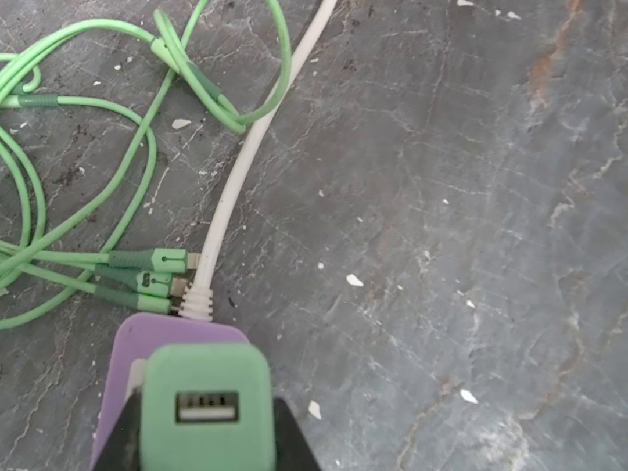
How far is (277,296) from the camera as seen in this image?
172mm

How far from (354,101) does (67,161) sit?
0.471ft

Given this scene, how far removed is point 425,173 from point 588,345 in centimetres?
8.6

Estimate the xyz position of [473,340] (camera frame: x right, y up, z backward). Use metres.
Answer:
(0.060, -0.038, -0.184)

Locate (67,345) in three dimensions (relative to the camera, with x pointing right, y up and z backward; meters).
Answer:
(-0.103, -0.044, -0.149)

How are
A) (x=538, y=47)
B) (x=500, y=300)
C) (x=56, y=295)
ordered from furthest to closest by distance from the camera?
(x=538, y=47)
(x=500, y=300)
(x=56, y=295)

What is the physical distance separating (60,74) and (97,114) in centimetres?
3.2

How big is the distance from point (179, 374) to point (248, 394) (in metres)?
0.014

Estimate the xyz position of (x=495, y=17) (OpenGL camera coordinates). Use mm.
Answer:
(90, 107, -223)

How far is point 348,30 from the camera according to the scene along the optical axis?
8.13 inches

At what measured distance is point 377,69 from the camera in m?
0.205

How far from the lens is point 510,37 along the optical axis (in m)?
0.222

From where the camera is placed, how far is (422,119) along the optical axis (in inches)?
7.97

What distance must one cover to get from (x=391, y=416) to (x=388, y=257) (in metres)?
0.058

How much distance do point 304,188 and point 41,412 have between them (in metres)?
0.142

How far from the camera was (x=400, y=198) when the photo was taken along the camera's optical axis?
0.192 metres

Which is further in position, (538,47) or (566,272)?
(538,47)

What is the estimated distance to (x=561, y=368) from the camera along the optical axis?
18.8 centimetres

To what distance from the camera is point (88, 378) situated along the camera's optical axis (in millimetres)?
149

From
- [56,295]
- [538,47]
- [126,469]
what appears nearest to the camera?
[126,469]

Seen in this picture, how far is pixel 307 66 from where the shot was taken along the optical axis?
0.650 feet

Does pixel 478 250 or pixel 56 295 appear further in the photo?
pixel 478 250
